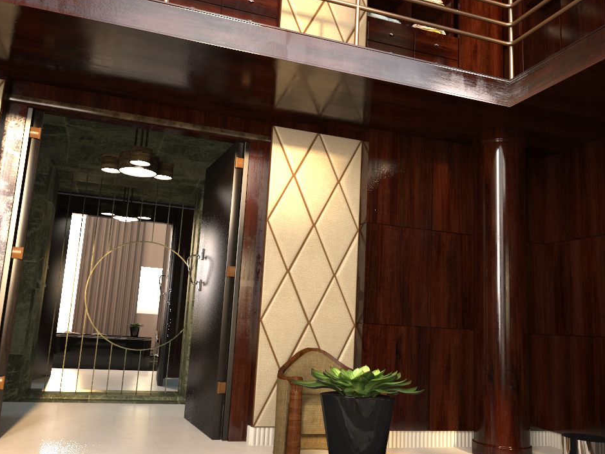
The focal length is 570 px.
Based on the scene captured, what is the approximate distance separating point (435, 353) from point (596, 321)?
38.6 inches

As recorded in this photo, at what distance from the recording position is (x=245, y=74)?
294 cm

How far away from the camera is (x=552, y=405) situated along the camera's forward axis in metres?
3.72

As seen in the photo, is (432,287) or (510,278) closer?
(510,278)

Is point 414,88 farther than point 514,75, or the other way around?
point 514,75

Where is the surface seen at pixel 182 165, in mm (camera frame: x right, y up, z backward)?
(-1035, 529, -4891)

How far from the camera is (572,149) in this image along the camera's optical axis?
12.4 ft

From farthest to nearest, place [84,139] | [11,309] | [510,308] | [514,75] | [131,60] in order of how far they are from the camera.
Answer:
[84,139] > [514,75] > [510,308] > [11,309] > [131,60]

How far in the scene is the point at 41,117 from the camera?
322 centimetres

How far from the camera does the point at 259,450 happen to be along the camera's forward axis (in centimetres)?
308

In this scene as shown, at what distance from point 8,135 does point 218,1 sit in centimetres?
149

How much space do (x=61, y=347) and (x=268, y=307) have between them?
7.48 feet

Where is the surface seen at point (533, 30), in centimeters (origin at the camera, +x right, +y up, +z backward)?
(127, 107, -313)

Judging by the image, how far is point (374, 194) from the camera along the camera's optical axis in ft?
11.7

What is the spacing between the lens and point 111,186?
4984mm

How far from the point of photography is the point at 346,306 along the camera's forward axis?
3.49 meters

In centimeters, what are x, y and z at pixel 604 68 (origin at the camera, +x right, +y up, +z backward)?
(140, 74, -267)

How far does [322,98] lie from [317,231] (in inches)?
31.8

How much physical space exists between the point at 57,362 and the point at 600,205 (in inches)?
164

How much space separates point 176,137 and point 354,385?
3486mm

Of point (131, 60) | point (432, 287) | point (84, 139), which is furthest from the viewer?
point (84, 139)

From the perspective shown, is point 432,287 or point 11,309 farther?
point 432,287

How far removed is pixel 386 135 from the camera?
3645mm
